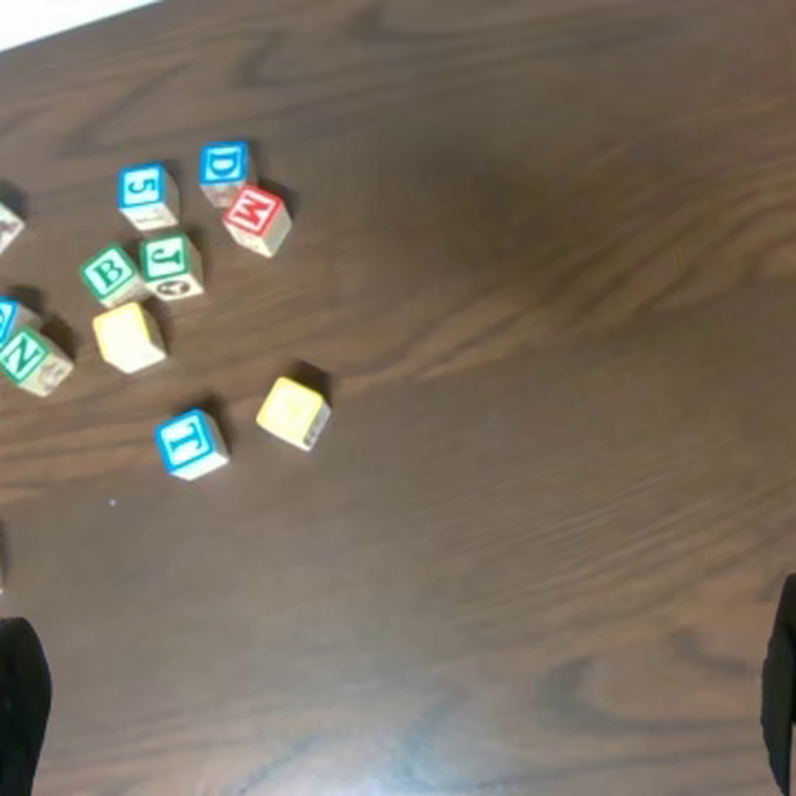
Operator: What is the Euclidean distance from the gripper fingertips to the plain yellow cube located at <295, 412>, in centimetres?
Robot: 33.2
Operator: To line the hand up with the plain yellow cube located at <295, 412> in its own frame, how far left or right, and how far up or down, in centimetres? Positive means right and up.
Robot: (-5.4, -11.3)
